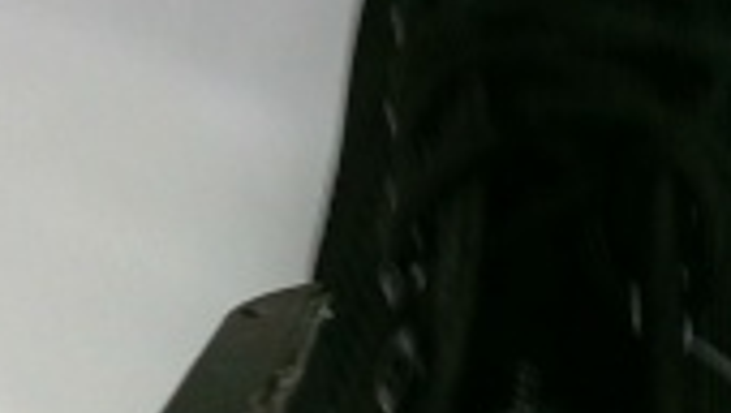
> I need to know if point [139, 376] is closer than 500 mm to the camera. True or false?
True
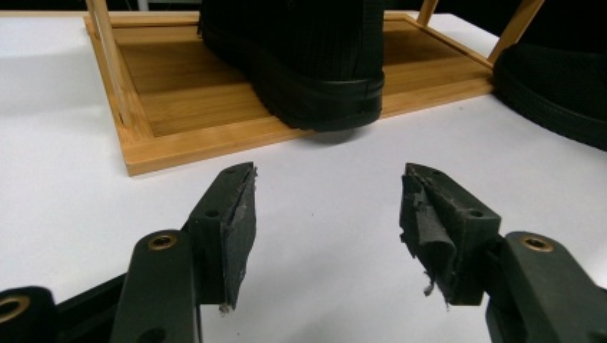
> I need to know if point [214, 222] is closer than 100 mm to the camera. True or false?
True
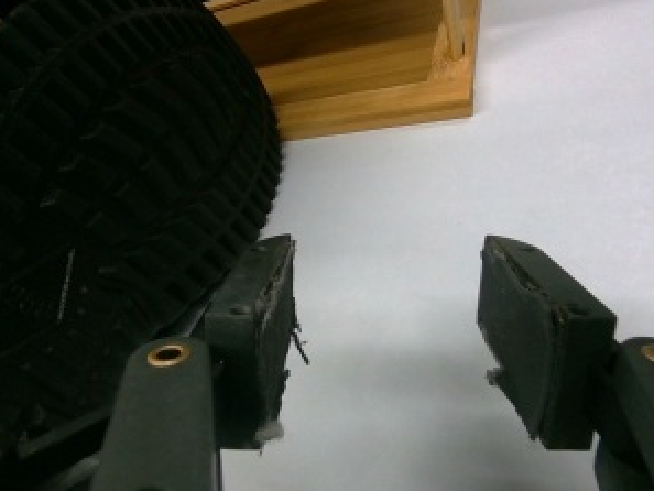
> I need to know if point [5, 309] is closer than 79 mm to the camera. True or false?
False
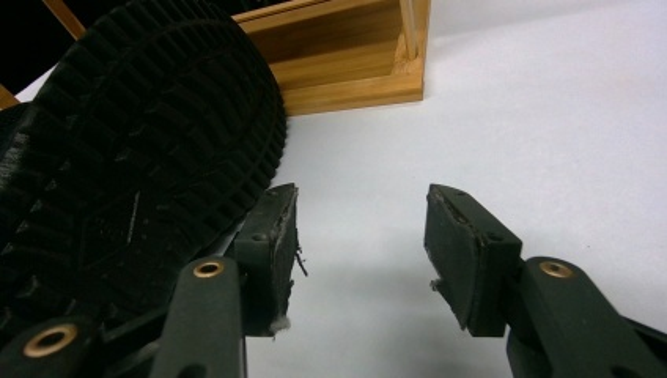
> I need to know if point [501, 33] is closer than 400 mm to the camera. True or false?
True
